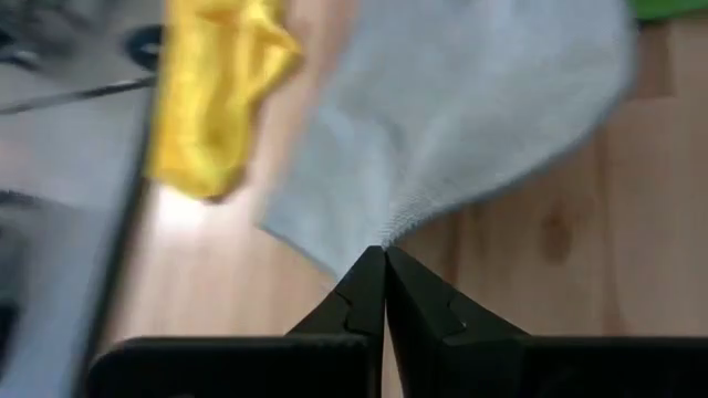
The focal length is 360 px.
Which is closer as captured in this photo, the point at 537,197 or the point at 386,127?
the point at 537,197

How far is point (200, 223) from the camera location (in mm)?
399

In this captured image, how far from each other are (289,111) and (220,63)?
0.117 metres

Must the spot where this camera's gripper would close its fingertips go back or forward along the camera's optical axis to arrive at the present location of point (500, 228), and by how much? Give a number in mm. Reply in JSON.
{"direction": "forward", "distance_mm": 150}

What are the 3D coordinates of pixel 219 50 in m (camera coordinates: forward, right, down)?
(0.427, -0.164, -0.182)

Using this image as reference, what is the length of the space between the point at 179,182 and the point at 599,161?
0.400m

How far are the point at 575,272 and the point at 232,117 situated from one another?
0.361 metres

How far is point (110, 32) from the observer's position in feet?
8.421

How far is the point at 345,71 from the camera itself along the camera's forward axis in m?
0.357

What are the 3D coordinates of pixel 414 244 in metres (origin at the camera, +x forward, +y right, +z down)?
(0.285, 0.046, 0.034)

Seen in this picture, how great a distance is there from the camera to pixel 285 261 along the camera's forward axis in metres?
0.335

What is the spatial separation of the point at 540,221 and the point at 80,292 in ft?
7.775

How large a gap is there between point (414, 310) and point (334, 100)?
12.18 inches

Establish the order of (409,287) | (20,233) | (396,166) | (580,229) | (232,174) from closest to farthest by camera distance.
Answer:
(409,287)
(580,229)
(396,166)
(232,174)
(20,233)

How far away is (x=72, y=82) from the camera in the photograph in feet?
8.539

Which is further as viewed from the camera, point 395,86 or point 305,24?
point 305,24

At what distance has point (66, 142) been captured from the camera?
2.411 meters

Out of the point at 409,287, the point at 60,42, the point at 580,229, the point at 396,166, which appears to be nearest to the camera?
the point at 409,287

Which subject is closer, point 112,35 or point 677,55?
point 677,55

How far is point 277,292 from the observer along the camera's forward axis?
33.0 centimetres

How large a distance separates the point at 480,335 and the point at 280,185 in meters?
0.322

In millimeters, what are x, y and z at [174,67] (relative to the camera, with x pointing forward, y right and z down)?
(472, -242, -178)

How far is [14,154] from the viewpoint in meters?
2.686

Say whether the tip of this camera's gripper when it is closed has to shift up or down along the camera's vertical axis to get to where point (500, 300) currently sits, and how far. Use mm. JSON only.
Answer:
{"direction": "down", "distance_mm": 49}

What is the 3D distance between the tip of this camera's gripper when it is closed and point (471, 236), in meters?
0.175

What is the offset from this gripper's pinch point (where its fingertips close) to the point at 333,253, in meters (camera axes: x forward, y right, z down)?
(0.202, -0.030, 0.026)

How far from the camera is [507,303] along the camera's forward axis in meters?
0.244
